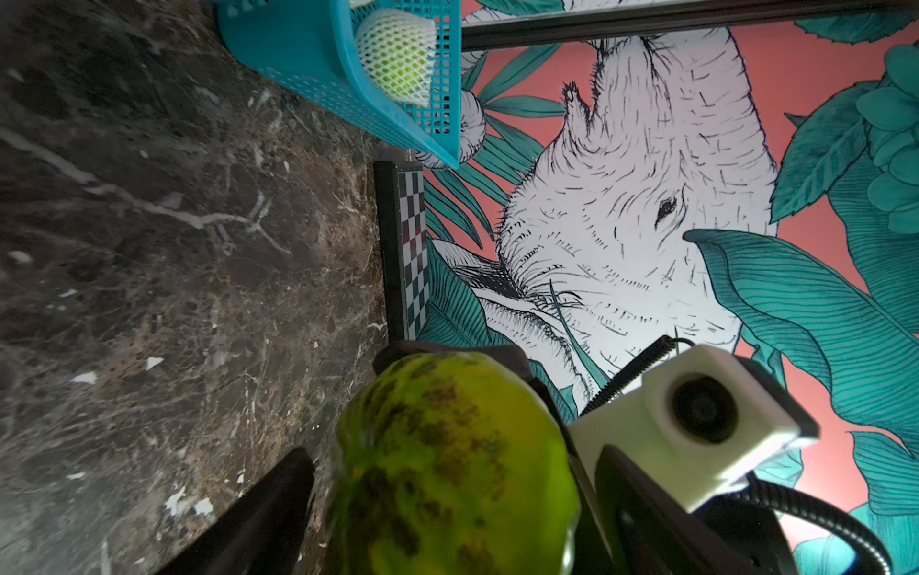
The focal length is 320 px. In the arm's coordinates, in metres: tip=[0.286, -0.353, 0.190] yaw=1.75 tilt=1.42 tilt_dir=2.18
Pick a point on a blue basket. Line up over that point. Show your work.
Blue basket: at (292, 39)
Spot straight below the gripper: (7, 417)
Error right in the picture ≈ 0.077 m
Error up in the picture ≈ 0.174 m
Picture right, in the arm's axes = (cos(yaw), sin(yaw)) = (cos(1.75), sin(1.75)) = (-0.178, 0.984)
Picture up, in the arm's axes = (-sin(yaw), cos(yaw)) = (-0.984, -0.178)
Move = error right × picture right + error up × picture up = 0.077 × (-0.178, 0.984) + 0.174 × (-0.984, -0.178) = (-0.185, 0.045) m
New position = tip + move = (0.286, -0.353) + (-0.185, 0.045) = (0.101, -0.308) m
Distance to move = √((-0.185)² + 0.045²) = 0.190 m
Lined up before moving (within 0.02 m)? 0.190 ≥ 0.02, so no
